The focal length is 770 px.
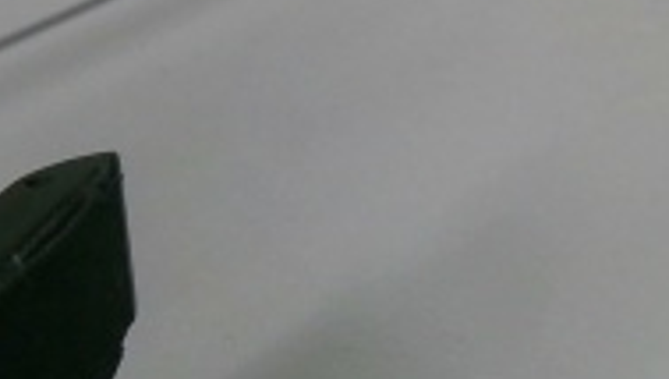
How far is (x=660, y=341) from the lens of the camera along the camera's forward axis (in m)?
0.15

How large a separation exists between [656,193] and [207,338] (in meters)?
0.10

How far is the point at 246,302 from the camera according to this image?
0.15 m

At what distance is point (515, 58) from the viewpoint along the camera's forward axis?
0.607ft

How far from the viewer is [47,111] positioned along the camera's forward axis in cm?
17.4

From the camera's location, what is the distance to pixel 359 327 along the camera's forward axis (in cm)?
14.9

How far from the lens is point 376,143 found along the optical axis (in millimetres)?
171

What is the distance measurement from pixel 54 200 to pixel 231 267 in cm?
7.5

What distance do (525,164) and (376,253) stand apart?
40 millimetres

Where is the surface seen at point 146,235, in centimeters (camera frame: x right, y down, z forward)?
(-3.8, 0.9, 15.8)

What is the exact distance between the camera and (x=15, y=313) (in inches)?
2.77

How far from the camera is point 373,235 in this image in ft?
0.52

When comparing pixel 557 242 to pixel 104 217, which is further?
pixel 557 242

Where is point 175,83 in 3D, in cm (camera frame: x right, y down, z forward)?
(-3.6, -2.5, 17.8)

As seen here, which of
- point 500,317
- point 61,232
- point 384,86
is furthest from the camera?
point 384,86

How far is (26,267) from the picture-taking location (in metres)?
0.07

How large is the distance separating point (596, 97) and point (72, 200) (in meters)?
0.13

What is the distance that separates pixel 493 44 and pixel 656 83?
0.133ft

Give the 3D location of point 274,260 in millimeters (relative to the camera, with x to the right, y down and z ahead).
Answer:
(-12, 14, 156)

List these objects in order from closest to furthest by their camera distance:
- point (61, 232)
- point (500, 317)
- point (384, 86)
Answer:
point (61, 232) → point (500, 317) → point (384, 86)

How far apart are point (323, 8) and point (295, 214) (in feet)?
0.20

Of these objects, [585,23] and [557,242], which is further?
[585,23]

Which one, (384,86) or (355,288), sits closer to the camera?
(355,288)
